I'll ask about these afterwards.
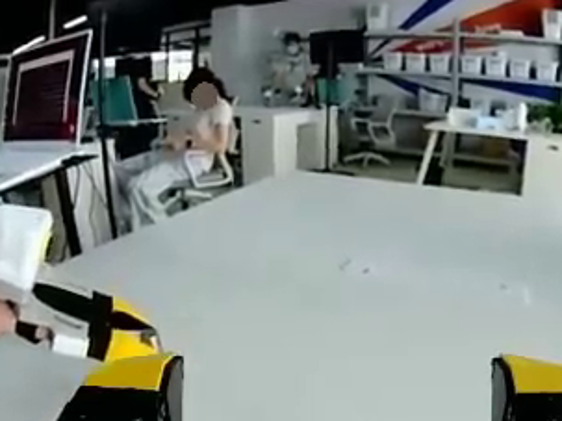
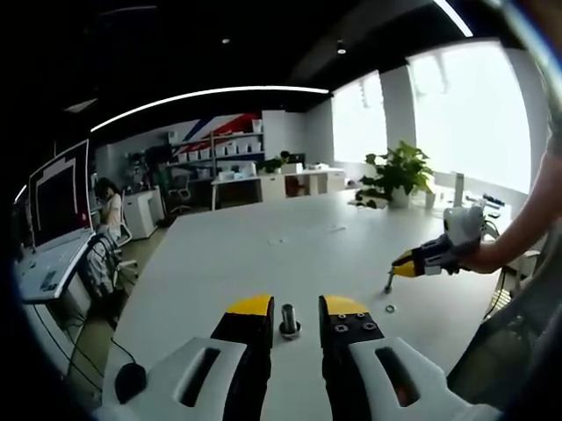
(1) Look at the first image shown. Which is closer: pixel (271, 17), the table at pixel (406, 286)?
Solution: table at pixel (406, 286)
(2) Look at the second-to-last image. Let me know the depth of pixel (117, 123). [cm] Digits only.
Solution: 192
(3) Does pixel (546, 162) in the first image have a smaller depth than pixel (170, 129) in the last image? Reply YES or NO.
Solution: YES
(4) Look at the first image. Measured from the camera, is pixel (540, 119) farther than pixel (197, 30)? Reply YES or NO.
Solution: NO
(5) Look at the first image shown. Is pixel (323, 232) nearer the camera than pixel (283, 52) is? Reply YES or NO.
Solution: YES
